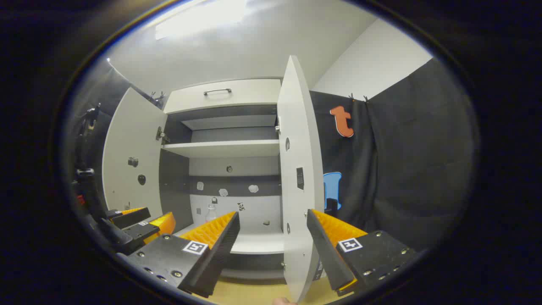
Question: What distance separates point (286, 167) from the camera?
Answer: approx. 319 millimetres

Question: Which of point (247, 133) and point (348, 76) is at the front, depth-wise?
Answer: point (247, 133)

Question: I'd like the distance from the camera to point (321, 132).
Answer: approx. 795 millimetres

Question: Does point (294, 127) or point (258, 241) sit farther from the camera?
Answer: point (258, 241)

